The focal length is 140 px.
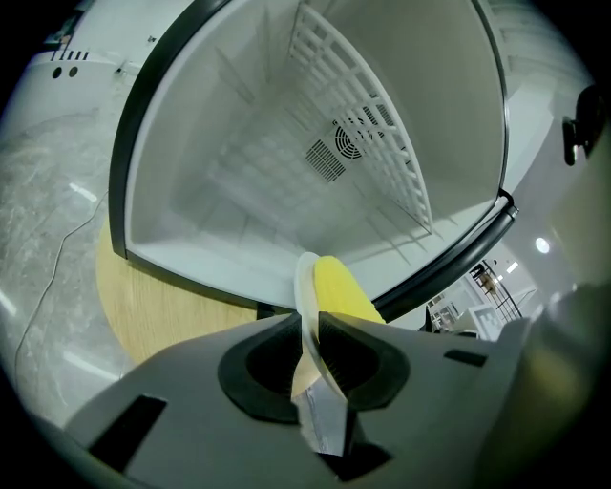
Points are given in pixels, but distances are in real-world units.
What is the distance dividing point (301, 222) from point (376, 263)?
7.96 inches

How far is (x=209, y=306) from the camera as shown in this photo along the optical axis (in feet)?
0.560

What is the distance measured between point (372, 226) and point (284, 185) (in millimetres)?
229

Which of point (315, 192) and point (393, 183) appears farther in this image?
point (315, 192)

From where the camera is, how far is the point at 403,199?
24.4 centimetres

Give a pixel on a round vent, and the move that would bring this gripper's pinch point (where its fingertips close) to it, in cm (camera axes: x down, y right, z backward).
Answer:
(345, 149), offset (-23.8, 6.7, -13.9)

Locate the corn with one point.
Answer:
(341, 292)

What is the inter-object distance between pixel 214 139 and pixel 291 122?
0.134m

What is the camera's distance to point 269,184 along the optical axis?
28.1 cm

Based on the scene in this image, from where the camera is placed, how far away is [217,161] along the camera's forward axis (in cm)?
22.1

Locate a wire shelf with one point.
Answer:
(373, 125)

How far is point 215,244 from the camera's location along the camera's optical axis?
0.578 feet

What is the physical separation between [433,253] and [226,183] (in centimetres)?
41.6

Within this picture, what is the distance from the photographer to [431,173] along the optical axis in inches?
10.27

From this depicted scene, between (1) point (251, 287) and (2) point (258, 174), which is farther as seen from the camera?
(2) point (258, 174)

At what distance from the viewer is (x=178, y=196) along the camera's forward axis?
153mm

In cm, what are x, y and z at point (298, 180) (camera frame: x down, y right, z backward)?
(-13.3, -1.8, -28.7)

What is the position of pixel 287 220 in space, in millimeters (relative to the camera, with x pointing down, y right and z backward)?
(-57, -47, -348)

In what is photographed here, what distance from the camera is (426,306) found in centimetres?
23.3

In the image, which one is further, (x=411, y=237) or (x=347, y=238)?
(x=347, y=238)
